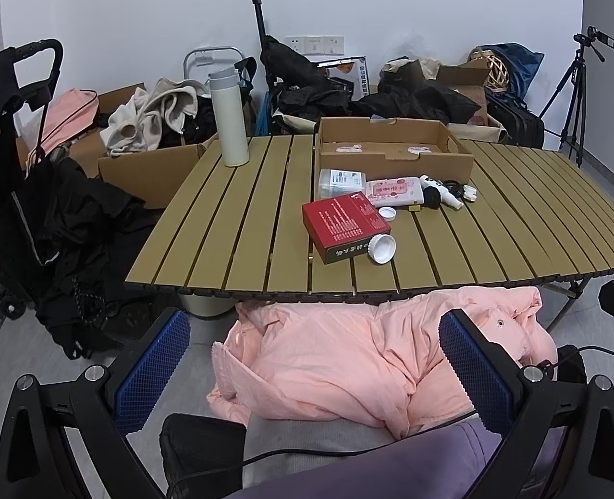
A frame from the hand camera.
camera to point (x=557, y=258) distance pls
0.383m
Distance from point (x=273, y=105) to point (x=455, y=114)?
0.560m
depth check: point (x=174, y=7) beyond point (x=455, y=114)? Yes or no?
yes
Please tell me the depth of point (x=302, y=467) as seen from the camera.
0.211m
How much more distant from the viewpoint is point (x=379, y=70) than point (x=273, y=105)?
0.239m
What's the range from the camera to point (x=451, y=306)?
0.308m
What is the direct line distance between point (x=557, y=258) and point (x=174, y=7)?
1.571m
